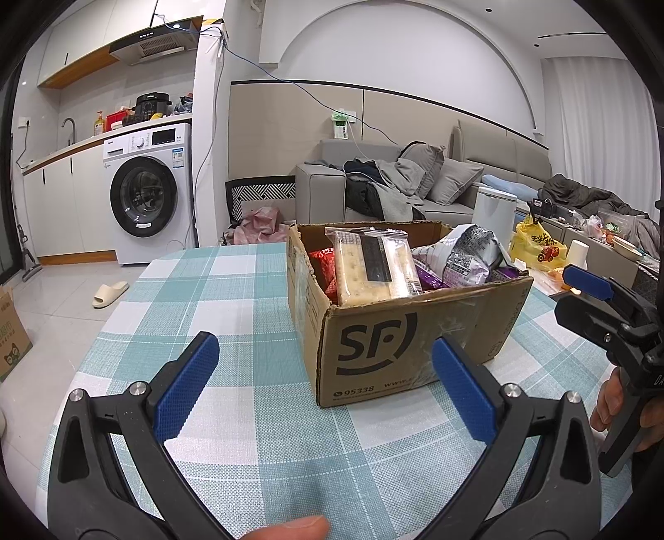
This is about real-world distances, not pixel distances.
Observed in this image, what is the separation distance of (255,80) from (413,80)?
1.681 meters

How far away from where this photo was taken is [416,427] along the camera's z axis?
19.9 centimetres

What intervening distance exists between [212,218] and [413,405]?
1.870 meters

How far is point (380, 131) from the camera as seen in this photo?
238.0 cm

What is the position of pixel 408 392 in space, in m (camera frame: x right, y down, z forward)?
(0.091, 0.143, 0.240)

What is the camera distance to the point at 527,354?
0.848ft

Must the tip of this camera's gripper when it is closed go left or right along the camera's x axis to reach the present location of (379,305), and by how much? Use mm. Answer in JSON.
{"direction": "right", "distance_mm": 39}

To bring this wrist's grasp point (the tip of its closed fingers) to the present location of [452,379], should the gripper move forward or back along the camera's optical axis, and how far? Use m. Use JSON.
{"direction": "back", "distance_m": 0.044}

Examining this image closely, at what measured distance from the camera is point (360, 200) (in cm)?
167.9

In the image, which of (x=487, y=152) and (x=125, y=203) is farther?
(x=487, y=152)

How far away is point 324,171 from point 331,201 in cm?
25.4

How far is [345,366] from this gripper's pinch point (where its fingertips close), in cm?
8.7

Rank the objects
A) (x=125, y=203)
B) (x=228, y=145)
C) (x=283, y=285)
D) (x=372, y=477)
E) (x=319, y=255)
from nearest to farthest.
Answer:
(x=372, y=477) → (x=319, y=255) → (x=283, y=285) → (x=125, y=203) → (x=228, y=145)

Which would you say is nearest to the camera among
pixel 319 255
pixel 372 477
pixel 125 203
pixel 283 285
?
pixel 372 477

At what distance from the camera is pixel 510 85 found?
7.554ft

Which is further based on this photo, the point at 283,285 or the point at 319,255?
the point at 283,285

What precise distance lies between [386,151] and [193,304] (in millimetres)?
2440

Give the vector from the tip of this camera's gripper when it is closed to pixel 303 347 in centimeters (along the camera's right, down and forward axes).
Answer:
(-2.3, 6.1, 13.7)

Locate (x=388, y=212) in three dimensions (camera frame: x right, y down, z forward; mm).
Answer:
(434, -331, 1692)

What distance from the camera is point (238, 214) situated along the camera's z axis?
2425 mm

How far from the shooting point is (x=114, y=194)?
4.435ft

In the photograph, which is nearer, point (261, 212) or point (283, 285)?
point (283, 285)

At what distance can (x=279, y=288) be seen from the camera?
1.460 feet

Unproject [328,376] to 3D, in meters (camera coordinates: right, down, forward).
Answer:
(0.002, 0.097, 0.200)

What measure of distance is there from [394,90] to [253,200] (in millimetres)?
1894

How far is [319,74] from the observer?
6.635 feet

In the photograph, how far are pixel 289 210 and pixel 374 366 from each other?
2.397 meters
